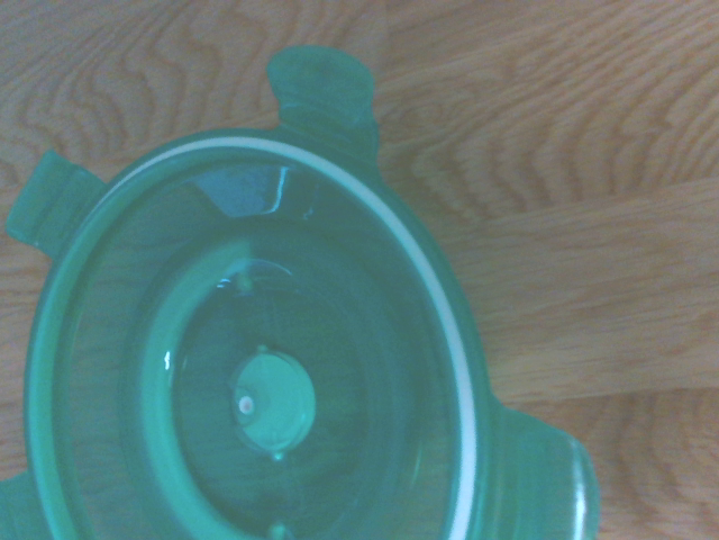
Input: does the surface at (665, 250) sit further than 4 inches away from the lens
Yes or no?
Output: yes
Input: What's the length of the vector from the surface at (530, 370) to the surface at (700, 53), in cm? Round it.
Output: Around 9 centimeters, point to point.
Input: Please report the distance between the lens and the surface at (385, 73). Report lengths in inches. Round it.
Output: Looks like 9 inches.
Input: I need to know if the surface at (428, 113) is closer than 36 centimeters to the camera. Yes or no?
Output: yes
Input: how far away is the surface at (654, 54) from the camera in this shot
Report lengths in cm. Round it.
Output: It's 18 centimeters away.
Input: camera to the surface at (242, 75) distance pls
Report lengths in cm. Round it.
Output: 24 centimeters or so.
